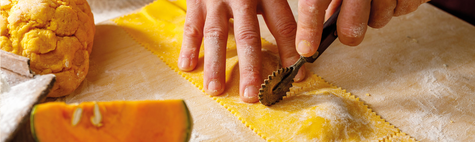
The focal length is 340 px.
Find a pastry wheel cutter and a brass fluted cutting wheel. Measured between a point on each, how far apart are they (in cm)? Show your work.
Pastry wheel cutter: at (290, 72), depth ≈ 25.7 cm
Brass fluted cutting wheel: at (275, 87), depth ≈ 25.8 cm
Difference in the image plane ≈ 1.6 cm
Depth difference = 25.8 - 25.7 = 0.1 cm
Total distance = sqrt(difference in the image plane^2 + depth difference^2) = sqrt(1.6^2 + 0.1^2) = 1.6 cm
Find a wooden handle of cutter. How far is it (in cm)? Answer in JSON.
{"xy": [326, 36], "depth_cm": 25.3}
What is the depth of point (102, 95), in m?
0.29
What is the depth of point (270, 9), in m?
0.30
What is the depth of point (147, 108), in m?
0.19
